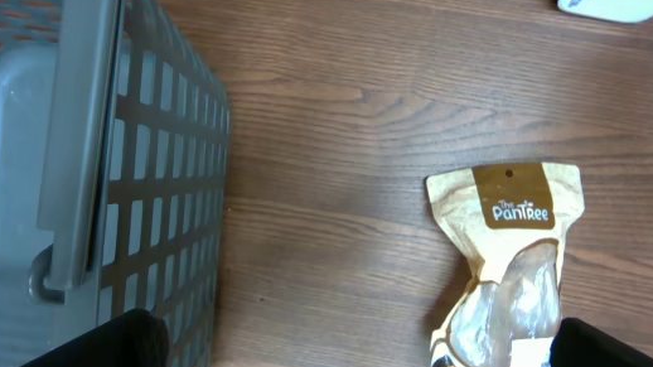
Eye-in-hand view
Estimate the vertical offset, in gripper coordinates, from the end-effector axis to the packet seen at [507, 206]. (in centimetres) 10.6 down
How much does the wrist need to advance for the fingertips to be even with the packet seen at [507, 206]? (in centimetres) 26.1
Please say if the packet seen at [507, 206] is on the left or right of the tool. right
